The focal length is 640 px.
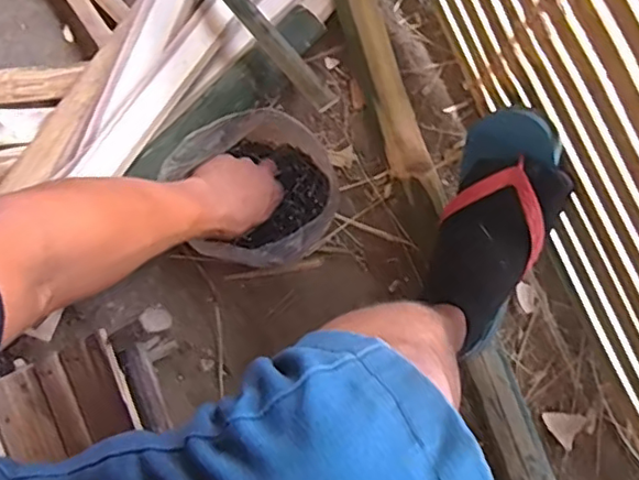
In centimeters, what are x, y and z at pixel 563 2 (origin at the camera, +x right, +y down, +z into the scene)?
(20.8, -20.1, 52.8)

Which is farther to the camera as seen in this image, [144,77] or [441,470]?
[144,77]

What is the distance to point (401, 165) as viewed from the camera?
72.4 cm

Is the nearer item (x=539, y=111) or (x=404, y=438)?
(x=404, y=438)

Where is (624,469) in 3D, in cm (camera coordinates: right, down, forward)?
(33.1, 24.8, 68.6)

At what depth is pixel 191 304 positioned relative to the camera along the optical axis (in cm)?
72.9

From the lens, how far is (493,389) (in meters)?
0.672

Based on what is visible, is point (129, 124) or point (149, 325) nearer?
point (149, 325)

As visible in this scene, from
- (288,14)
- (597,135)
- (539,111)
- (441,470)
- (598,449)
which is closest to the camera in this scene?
(441,470)

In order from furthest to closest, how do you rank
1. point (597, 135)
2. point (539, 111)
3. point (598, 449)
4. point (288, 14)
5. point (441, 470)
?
point (288, 14) → point (598, 449) → point (539, 111) → point (597, 135) → point (441, 470)

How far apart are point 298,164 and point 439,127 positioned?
0.171 meters

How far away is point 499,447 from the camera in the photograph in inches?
25.92

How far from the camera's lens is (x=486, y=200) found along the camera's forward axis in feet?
2.031

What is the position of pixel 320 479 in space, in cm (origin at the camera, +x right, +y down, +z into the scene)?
(0.1, 8.3, 22.5)

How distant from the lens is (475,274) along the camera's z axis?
1.978ft

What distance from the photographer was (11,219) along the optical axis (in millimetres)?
329

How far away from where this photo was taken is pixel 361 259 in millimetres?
724

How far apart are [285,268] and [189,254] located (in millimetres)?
111

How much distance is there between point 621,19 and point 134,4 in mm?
545

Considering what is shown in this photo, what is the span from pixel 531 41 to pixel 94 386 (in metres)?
0.507

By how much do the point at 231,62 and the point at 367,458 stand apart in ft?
1.978

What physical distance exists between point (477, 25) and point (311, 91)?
19.0 cm

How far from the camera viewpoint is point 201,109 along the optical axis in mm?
717
